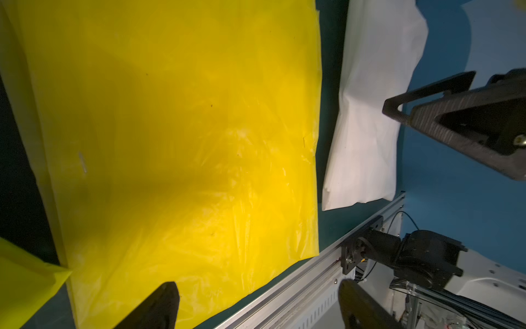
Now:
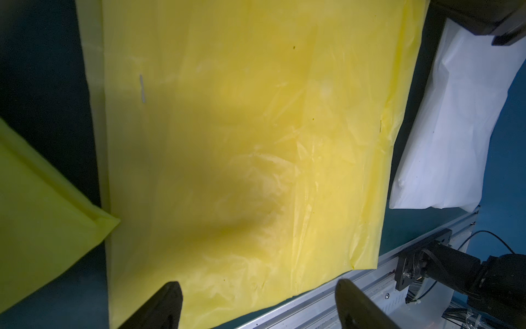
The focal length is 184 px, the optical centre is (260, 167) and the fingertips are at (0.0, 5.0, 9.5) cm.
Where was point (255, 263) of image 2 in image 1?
[207, 276]
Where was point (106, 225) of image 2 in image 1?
[60, 276]
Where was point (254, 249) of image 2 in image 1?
[203, 266]
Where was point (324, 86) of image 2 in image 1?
[243, 127]
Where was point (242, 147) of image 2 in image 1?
[178, 190]
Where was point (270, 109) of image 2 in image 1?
[198, 156]
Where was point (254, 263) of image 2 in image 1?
[206, 277]
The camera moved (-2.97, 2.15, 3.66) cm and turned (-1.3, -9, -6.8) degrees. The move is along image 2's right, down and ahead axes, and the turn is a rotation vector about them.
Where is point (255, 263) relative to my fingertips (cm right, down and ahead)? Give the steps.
Match in image 1: (207, 276)
Lens distortion: small
Corrected for the turn = (207, 276) rotated by (1.3, 9, 6.8) degrees = (226, 262)
Parallax in x = 226 - 255 = -29 px
Pixels from centre = 226 - 260 = -34 px
Depth = (focal length × move right - pixels from centre × move ahead) / parallax = (184 × (-2.97) - (-34) × 3.66) / (-29) = (-546.48 - (-124.44)) / (-29) = -422.04 / (-29) = 14.6 cm
Right of the camera ≈ -0.4 cm
Down from the camera ≈ 7.1 cm
From the fingertips = (right, down, depth) - fingertips = (-0.4, 7.1, 14.6) - (0.0, 5.0, 9.5) = (-0.4, 2.1, 5.1) cm
Would the fingertips close on that exact spot? no
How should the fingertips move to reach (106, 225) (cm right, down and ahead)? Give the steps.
Match in image 1: (60, 276)
Lens distortion: small, but non-square pixels can throw off triangulation
Estimated depth ≈ 9.1 cm
Right of the camera ≈ -7.7 cm
Down from the camera ≈ 2.7 cm
From the fingertips = (right, down, depth) - fingertips = (-7.7, 2.7, 9.1) - (0.0, 5.0, 9.5) = (-7.7, -2.3, -0.4) cm
Would the fingertips close on that exact spot? no
